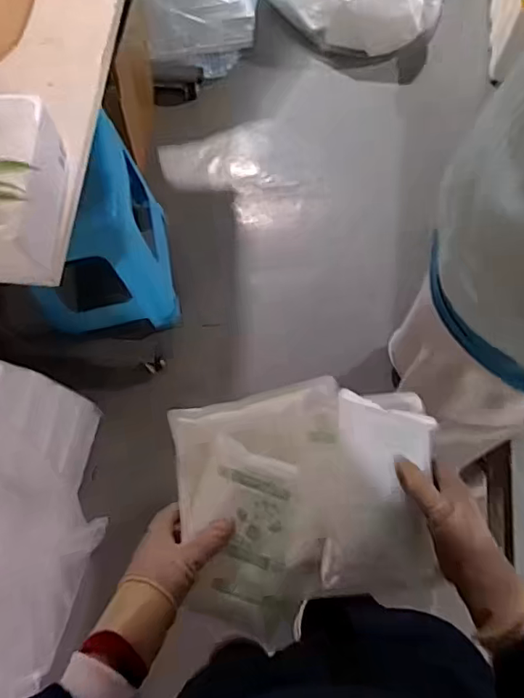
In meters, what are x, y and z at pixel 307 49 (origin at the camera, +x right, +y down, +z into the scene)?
(0.153, -1.009, 1.855)

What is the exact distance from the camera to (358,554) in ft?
1.678

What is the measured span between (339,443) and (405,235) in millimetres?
1238

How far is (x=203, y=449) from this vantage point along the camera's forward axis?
0.552 metres

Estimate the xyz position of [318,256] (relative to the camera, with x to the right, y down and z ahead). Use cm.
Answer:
(17.1, -27.7, 164.8)

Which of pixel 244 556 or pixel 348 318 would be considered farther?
pixel 348 318

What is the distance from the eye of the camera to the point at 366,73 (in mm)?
1851

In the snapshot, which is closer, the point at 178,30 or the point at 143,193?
the point at 143,193

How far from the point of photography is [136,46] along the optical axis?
155.8 centimetres

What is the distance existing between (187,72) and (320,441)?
65.79 inches

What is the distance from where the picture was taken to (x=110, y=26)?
950mm

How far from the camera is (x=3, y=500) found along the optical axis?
103.7cm

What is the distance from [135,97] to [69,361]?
786 millimetres

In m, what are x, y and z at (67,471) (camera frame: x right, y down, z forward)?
(-0.427, 0.269, 1.212)

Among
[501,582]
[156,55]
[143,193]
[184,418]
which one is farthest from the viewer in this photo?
[156,55]

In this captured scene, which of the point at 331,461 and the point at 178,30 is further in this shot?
the point at 178,30

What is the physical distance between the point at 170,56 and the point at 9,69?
39.32 inches

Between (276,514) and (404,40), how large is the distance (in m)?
1.771

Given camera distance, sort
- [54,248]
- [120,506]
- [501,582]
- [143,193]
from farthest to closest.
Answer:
[143,193]
[120,506]
[54,248]
[501,582]

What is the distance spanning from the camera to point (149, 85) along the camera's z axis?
1723mm

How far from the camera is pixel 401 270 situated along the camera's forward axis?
163.3cm

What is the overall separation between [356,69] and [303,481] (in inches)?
68.14

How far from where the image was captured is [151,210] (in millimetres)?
1500
